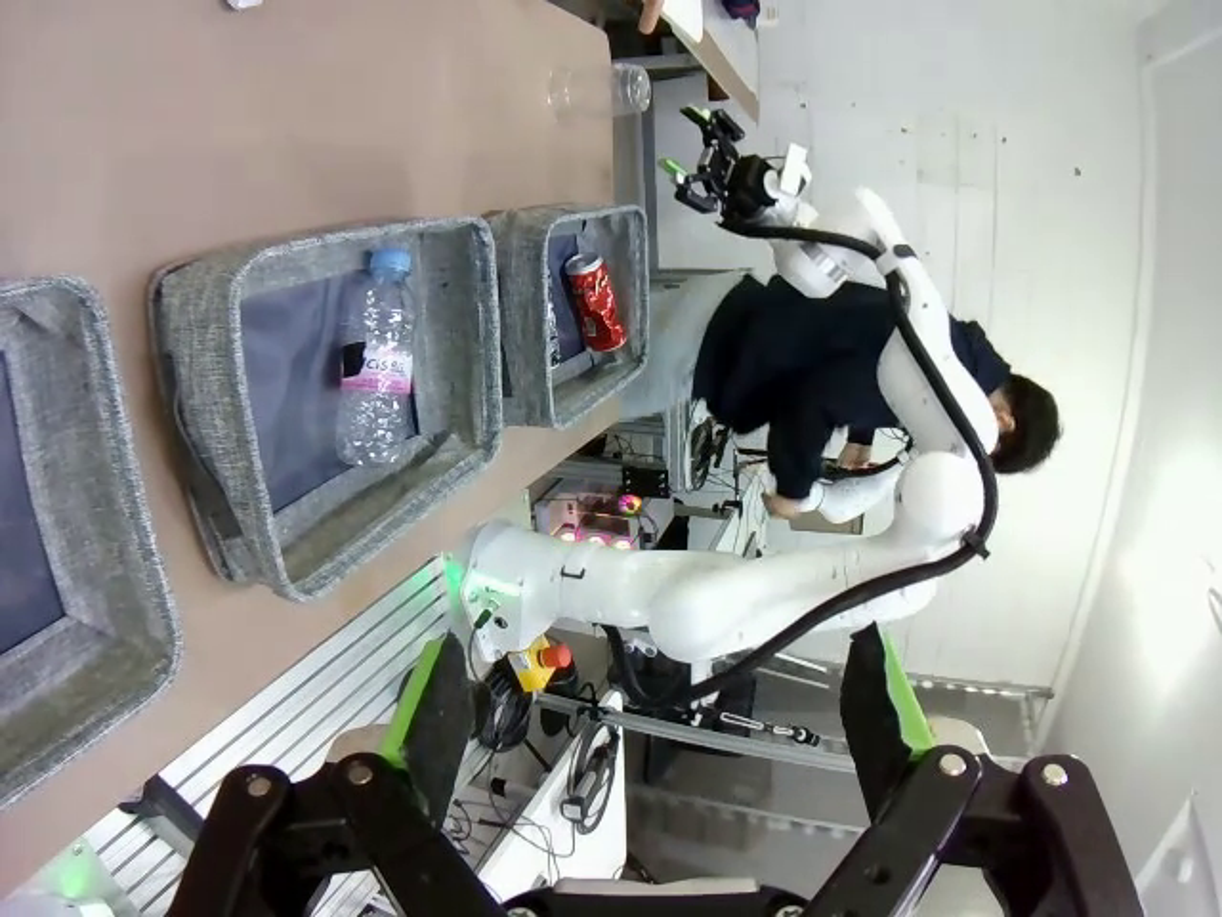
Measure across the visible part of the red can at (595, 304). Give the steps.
True size ≈ 13.2 cm
Edges: (582, 255), (609, 351)
Size in pixels = √((609 − 582)² + (351 − 255)²) = 100 px
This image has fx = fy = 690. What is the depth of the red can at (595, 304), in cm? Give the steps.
Distance = focal length × true size / size in pixels = 690 × 13.2 / 100 = 91.1 cm
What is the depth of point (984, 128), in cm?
271.3
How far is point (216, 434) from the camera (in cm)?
34.6
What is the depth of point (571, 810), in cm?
111.8
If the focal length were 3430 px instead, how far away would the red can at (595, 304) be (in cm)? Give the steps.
Distance = focal length × true size / size in pixels = 3430 × 13.2 / 100 = 452.8 cm
